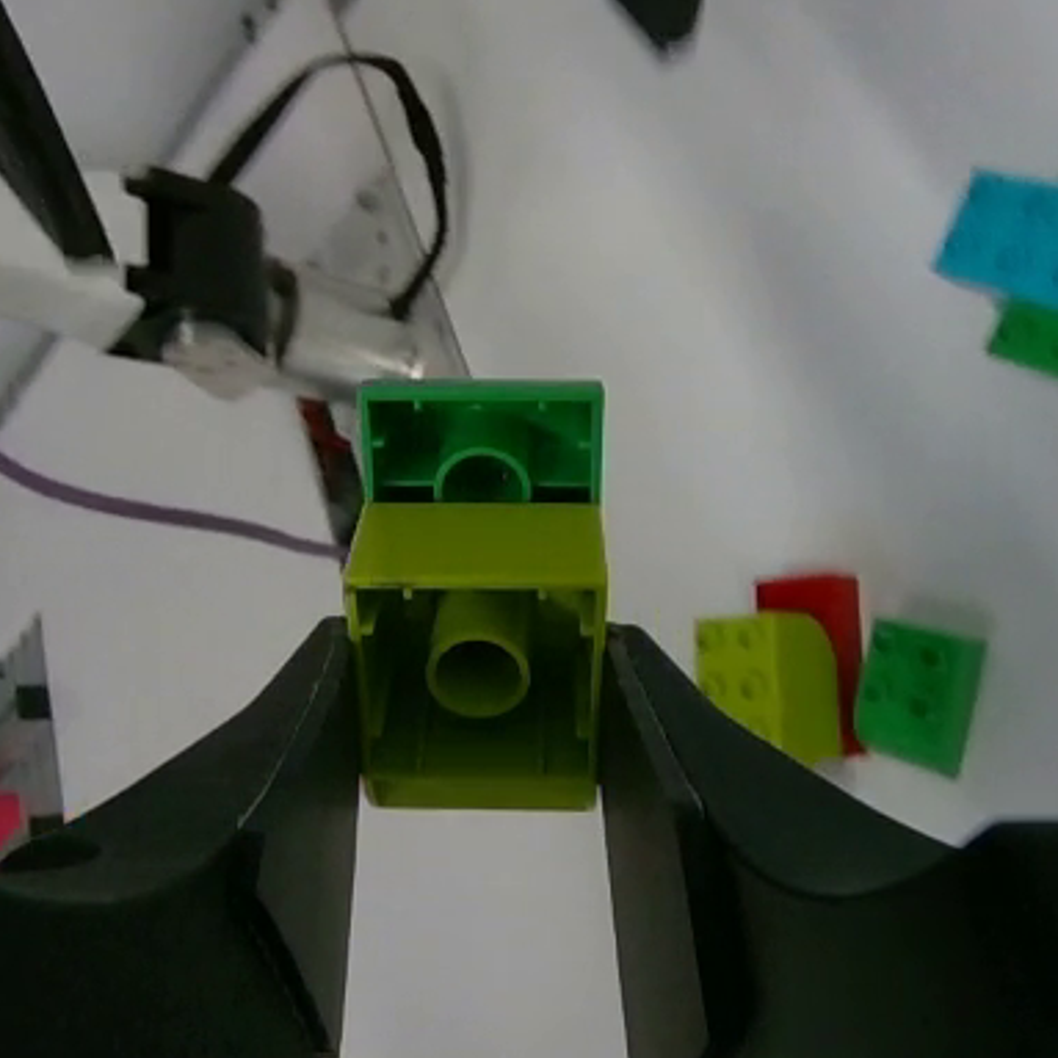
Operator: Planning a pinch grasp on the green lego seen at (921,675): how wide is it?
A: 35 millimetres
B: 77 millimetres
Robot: A
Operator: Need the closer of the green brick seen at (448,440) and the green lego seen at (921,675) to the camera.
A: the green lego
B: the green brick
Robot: B
